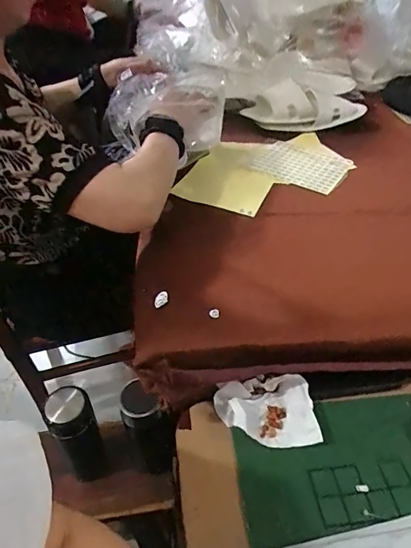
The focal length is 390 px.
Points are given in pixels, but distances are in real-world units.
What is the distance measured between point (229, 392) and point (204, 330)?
0.098 m

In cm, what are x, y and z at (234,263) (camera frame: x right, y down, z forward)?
(4.0, -1.5, 55.1)

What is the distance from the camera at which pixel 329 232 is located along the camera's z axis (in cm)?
60.4

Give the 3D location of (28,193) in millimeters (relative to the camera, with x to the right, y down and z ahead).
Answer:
(-257, -117, 572)

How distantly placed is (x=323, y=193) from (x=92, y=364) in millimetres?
722

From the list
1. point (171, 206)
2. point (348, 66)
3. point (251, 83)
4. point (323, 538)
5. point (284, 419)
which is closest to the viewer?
point (323, 538)

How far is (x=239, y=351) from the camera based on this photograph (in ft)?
1.540

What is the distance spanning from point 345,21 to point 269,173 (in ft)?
2.456

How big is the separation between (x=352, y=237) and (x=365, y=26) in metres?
0.933

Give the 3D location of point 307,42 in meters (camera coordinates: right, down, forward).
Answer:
(0.306, -0.690, 1.179)

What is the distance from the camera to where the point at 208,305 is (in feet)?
1.639

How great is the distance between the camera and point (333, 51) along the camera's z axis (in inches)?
48.22

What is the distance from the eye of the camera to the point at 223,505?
49.3 centimetres

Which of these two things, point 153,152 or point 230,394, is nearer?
point 230,394

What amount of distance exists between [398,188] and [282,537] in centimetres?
59.1

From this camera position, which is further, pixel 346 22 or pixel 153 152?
pixel 346 22

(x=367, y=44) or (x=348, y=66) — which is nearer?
(x=348, y=66)

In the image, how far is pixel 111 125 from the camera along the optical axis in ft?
2.227

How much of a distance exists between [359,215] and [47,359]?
40.40 inches

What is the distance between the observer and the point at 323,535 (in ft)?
1.348

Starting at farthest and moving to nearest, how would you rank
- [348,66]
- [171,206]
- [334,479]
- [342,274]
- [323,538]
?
1. [348,66]
2. [171,206]
3. [342,274]
4. [334,479]
5. [323,538]

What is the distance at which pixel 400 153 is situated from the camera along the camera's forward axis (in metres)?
0.794

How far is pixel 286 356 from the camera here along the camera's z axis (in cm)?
47.6
